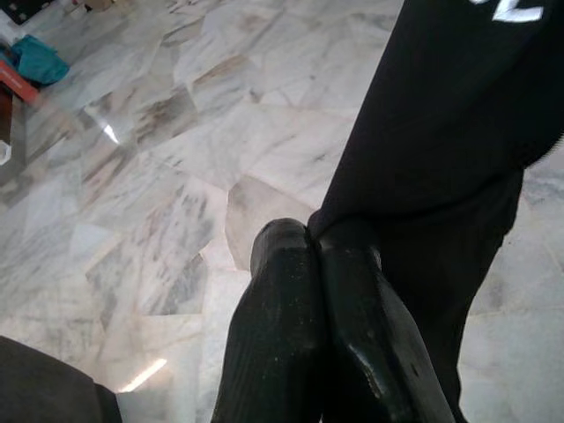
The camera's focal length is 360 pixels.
What's the z-distance of pixel (x=491, y=175) from the camera?
A: 2 inches B: 1 inch C: 8 inches D: 4 inches
-> D
How long would a straight line from pixel (x=538, y=214) to pixel (x=491, y=175) be?
A: 31 inches B: 19 inches C: 7 inches D: 11 inches
-> A
What depth does the camera see pixel (x=158, y=264) at?
A: 42 inches B: 61 inches C: 29 inches
-> A
